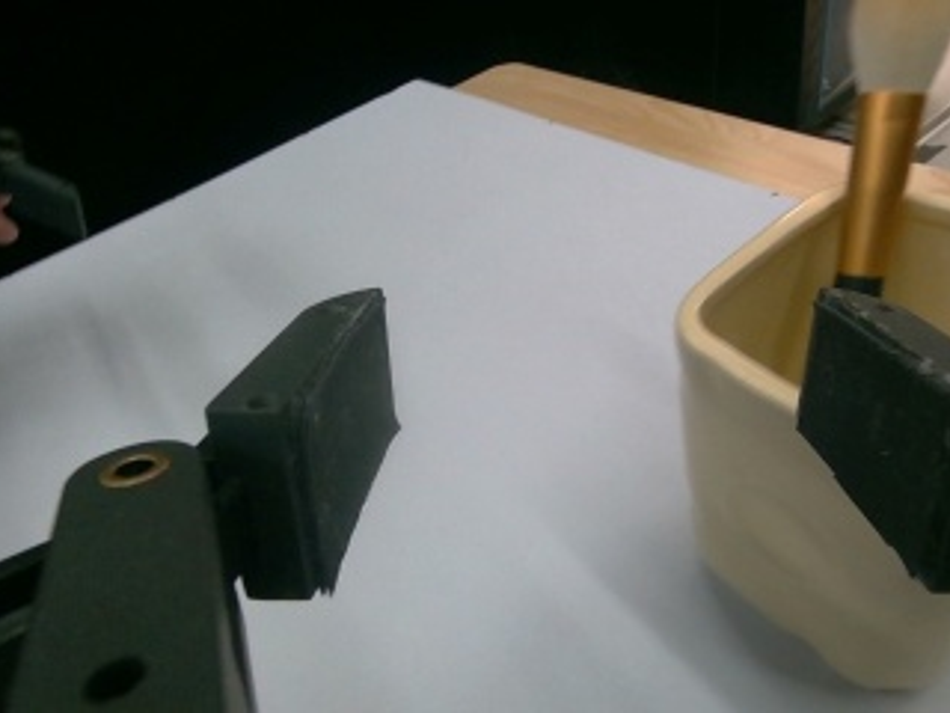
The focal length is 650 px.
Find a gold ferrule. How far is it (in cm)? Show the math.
Location: (889, 111)
Edges: (867, 275), (893, 93)
Size in pixels = √((893 − 867)² + (275 − 93)²) = 184 px
True size ≈ 4.6 cm
Depth = focal length × true size ÷ size in pixels = 650 × 4.6 ÷ 184 = 16.2 cm
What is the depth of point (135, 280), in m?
0.441
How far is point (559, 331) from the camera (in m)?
0.327
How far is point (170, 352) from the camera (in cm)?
37.5
